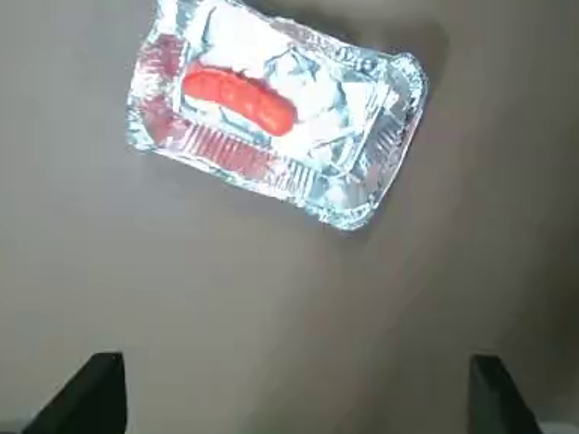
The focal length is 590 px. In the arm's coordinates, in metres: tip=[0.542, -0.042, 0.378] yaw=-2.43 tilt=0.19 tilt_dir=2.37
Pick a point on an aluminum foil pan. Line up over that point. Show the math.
Aluminum foil pan: at (297, 114)
Spot straight below the gripper: (321, 102)
Error right in the image: about -0.022 m
Error up in the image: about -0.012 m
Image right, in the arm's axes = (cos(yaw), sin(yaw)) = (cos(-2.43), sin(-2.43)) = (-0.757, -0.653)
Image up, in the arm's axes = (-sin(yaw), cos(yaw)) = (0.653, -0.757)
Move = error right * image right + error up * image up = -0.022 * (-0.757, -0.653) + (-0.012) * (0.653, -0.757) = (0.009, 0.023) m
New position = tip + move = (0.542, -0.042) + (0.009, 0.023) = (0.551, -0.019) m
Distance to move = sqrt(0.009^2 + 0.023^2) = 0.025 m
Lined up already (within 0.02 m)? 0.025 >= 0.02, so no
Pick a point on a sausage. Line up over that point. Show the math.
Sausage: at (217, 84)
Spot straight below the gripper: (321, 102)
Error right in the image: about -0.088 m
Error up in the image: about 0.017 m
Image right, in the arm's axes = (cos(yaw), sin(yaw)) = (cos(-2.43), sin(-2.43)) = (-0.757, -0.653)
Image up, in the arm's axes = (-sin(yaw), cos(yaw)) = (0.653, -0.757)
Move = error right * image right + error up * image up = -0.088 * (-0.757, -0.653) + 0.017 * (0.653, -0.757) = (0.078, 0.045) m
New position = tip + move = (0.542, -0.042) + (0.078, 0.045) = (0.620, 0.003) m
Distance to move = sqrt(0.078^2 + 0.045^2) = 0.090 m
Lined up already (within 0.02 m)? 0.090 >= 0.02, so no
